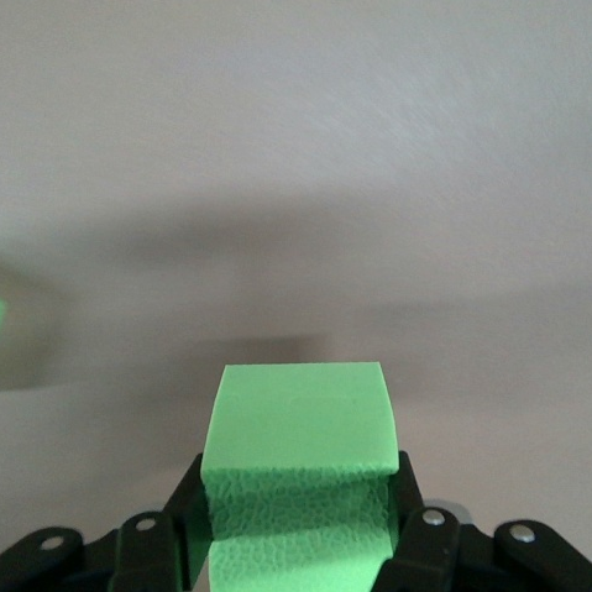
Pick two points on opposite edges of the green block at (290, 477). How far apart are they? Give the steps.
True span ≈ 5.4 cm
Edge pixels: (203, 477), (388, 477)
Span in pixels = 388 - 203 = 185 px
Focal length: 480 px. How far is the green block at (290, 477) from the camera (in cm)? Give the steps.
Distance = focal length * true span / span in pixels = 480 * 5.4 / 185 = 14.0 cm
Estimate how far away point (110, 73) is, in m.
0.228
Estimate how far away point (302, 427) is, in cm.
15.5
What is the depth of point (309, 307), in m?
0.262
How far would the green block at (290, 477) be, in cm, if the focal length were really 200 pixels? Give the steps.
Distance = focal length * true span / span in pixels = 200 * 5.4 / 185 = 5.8 cm
